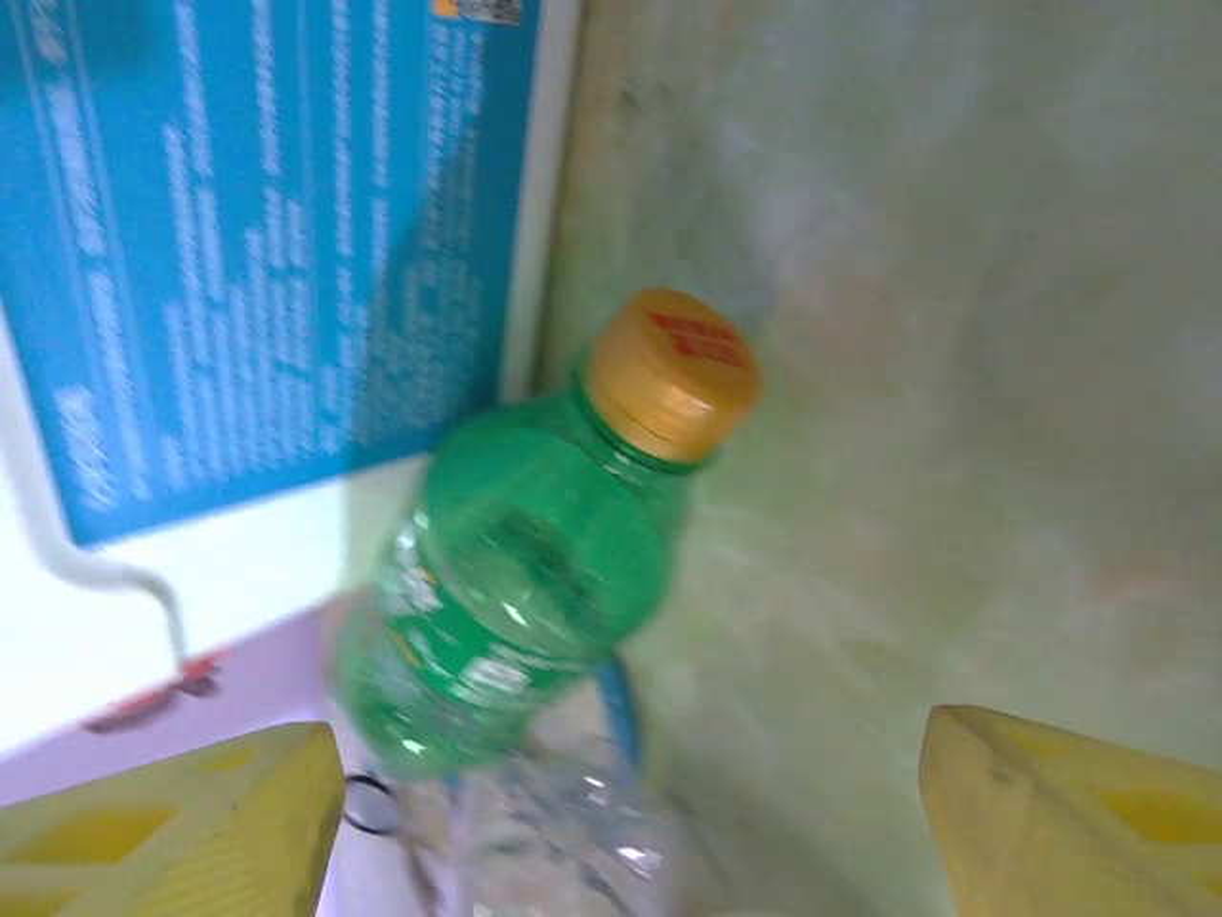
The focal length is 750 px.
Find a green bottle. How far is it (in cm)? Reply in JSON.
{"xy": [527, 558], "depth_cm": 14.4}
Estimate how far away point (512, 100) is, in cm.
15.8
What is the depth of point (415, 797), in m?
0.404
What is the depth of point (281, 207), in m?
0.136
